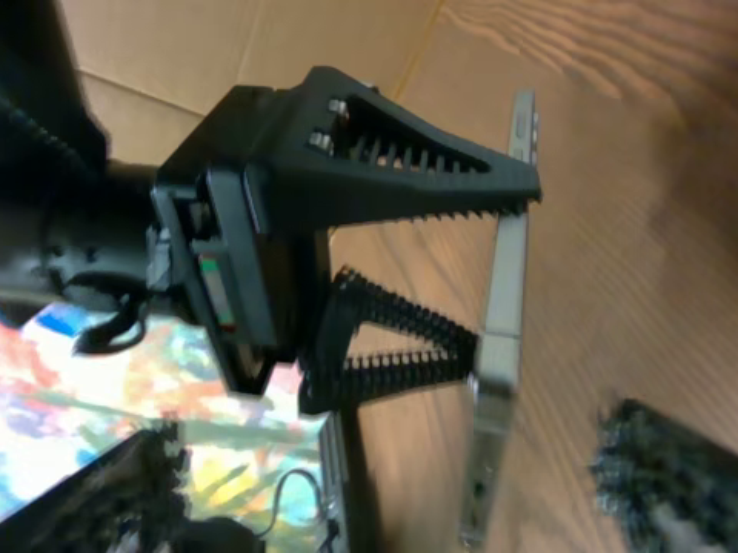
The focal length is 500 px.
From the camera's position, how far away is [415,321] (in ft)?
0.68

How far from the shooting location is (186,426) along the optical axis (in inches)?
43.18

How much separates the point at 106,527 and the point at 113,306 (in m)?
0.10

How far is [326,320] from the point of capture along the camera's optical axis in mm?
209

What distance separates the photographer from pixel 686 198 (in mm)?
240

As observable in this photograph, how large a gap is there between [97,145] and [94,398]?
1.03 meters

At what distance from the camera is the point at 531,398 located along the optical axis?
11.84 inches

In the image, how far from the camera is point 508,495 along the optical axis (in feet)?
0.97

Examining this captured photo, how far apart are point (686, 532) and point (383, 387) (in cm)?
12.6

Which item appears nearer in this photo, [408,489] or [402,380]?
[402,380]

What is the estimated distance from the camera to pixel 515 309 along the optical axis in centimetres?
10.7

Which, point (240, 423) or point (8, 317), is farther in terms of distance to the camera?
point (240, 423)

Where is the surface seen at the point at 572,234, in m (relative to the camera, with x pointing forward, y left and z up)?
(0.308, -0.126, 0.026)

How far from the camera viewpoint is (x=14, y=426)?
1.05 metres

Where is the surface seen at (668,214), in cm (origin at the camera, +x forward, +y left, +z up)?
(24.8, -15.0, 3.1)

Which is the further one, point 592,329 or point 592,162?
point 592,162

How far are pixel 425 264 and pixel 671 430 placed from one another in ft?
1.36

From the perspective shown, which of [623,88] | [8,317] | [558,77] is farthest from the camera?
[558,77]

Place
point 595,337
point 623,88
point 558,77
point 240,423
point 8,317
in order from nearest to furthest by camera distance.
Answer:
point 8,317
point 595,337
point 623,88
point 558,77
point 240,423

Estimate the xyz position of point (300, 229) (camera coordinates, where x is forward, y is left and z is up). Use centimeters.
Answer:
(12.8, 1.7, 1.2)

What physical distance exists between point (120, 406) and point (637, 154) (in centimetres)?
107.9

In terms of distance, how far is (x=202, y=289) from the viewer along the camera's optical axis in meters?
0.14

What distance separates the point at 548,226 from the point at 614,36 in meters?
0.13
